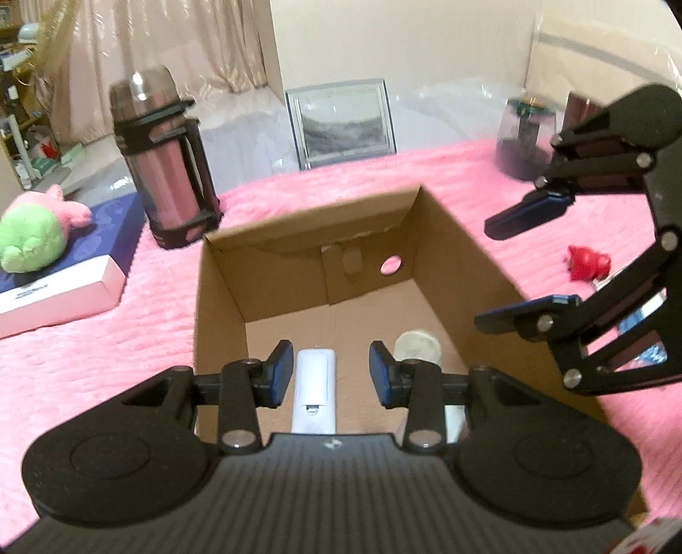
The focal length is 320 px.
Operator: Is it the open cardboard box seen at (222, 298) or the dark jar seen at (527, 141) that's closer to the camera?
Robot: The open cardboard box
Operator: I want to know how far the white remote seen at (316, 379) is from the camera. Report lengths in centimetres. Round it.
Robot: 28cm
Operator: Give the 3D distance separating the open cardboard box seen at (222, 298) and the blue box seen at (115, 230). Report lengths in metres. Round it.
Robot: 0.32m
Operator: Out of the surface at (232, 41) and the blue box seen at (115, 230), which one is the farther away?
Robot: The surface at (232, 41)
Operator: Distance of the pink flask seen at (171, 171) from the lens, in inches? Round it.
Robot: 16in
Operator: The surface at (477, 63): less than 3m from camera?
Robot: Yes
